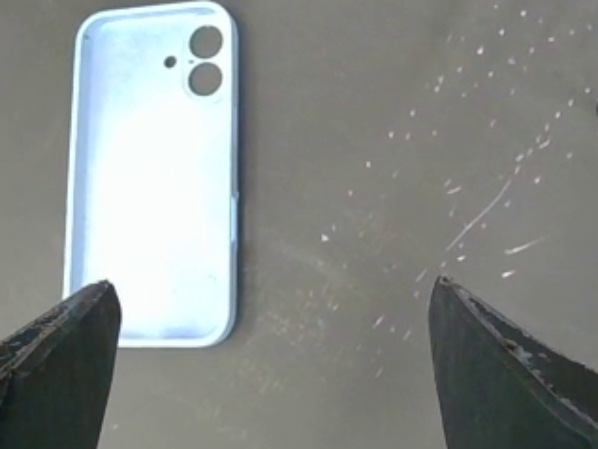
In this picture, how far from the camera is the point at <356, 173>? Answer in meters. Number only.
0.314
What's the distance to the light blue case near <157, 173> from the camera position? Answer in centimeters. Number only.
32.8
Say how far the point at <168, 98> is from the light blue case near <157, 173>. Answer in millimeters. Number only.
35
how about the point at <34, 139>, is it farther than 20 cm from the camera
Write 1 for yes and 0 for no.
1
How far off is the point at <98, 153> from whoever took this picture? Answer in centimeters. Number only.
33.5
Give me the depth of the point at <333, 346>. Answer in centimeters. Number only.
30.7
